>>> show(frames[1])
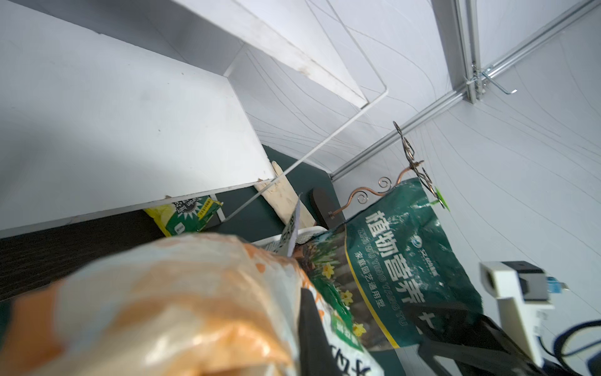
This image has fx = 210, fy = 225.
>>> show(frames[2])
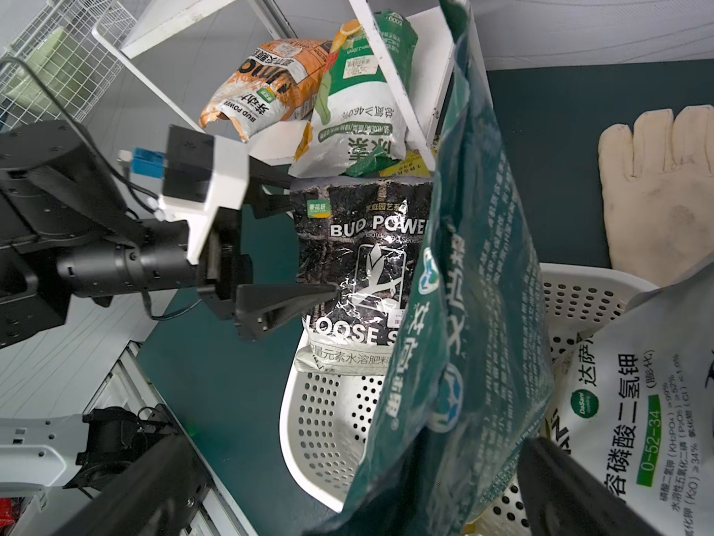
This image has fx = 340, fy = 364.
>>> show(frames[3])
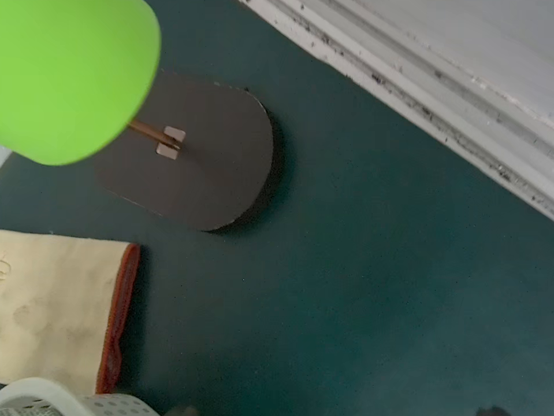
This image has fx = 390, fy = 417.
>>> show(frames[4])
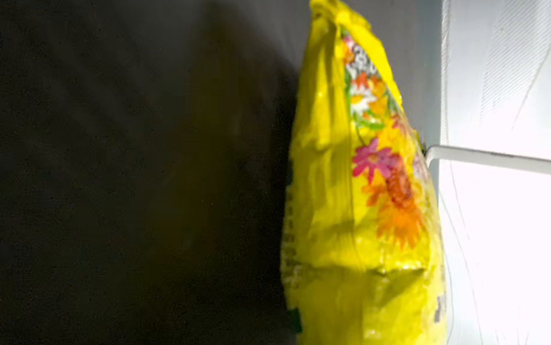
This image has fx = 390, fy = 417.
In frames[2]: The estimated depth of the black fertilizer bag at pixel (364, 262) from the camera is 28.6cm.
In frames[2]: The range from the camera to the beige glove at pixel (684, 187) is 36.5cm.
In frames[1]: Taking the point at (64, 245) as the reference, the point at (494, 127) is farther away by 40.1cm.
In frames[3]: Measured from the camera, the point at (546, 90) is 22.4cm away.
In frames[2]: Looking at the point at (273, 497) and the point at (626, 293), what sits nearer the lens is the point at (626, 293).
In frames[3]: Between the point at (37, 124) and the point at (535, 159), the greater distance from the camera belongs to the point at (535, 159).
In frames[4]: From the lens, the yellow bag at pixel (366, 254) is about 7.5cm away.
